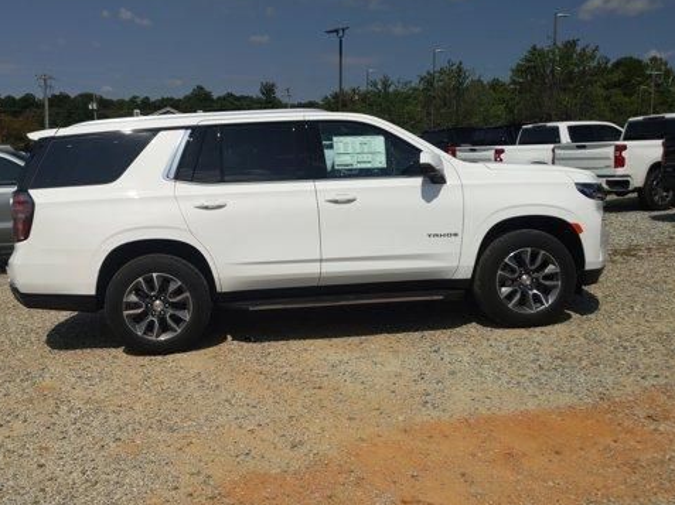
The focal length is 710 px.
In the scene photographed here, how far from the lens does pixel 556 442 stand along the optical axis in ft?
12.9

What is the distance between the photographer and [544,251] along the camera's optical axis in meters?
6.00

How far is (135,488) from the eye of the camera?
3.54 metres

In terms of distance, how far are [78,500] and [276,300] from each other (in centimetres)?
255

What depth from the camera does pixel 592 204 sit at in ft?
20.1

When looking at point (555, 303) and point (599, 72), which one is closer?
point (555, 303)

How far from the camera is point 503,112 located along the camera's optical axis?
39569 mm

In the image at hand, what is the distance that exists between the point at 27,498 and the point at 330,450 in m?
1.57

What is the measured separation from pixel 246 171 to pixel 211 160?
30 cm

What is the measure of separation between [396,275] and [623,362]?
1794 mm

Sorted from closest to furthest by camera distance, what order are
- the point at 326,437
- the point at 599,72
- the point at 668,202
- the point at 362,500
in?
the point at 362,500
the point at 326,437
the point at 668,202
the point at 599,72

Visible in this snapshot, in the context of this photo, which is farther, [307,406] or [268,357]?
[268,357]

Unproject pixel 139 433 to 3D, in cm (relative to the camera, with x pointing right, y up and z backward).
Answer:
(-118, -108, -420)

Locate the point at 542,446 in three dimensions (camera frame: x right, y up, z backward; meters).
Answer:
(1.11, -1.05, -3.90)

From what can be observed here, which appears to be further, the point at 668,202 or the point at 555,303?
the point at 668,202

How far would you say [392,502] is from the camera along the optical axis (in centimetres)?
336

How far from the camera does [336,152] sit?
19.2ft

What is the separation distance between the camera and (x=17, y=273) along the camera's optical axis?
5.49 metres

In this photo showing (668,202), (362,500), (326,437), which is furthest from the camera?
(668,202)

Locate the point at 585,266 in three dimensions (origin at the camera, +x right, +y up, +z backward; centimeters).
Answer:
(209, -12, -614)

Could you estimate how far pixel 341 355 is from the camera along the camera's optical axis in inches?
219

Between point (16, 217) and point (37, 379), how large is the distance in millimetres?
1296

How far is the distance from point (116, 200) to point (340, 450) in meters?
2.78
